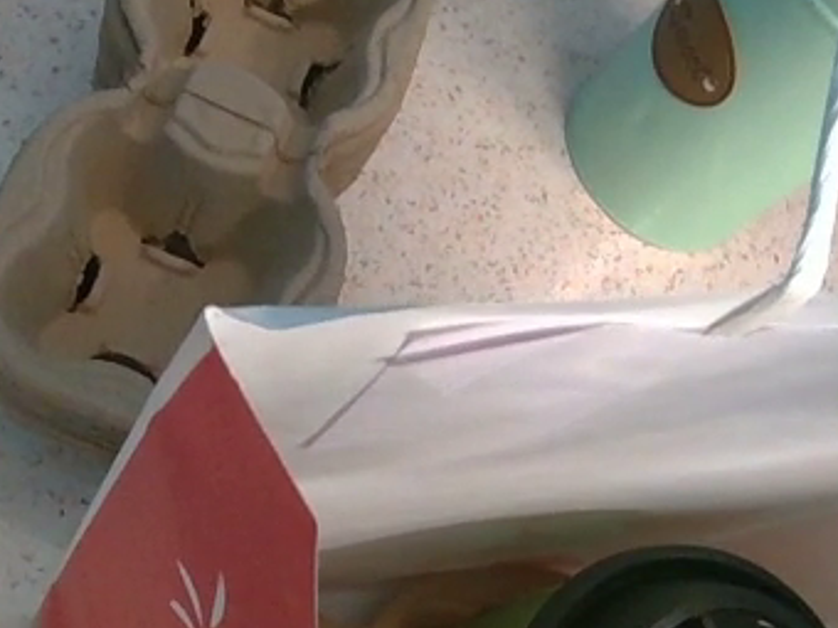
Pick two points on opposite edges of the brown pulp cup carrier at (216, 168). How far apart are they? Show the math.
Actual span ≈ 8.8 cm
Opposite edges: (84, 101), (343, 232)
Span in the image = √((343 - 84)² + (232 - 101)²) = 290 px
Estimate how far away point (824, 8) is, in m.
0.34
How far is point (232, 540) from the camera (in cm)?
9.7
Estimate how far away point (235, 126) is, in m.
0.30
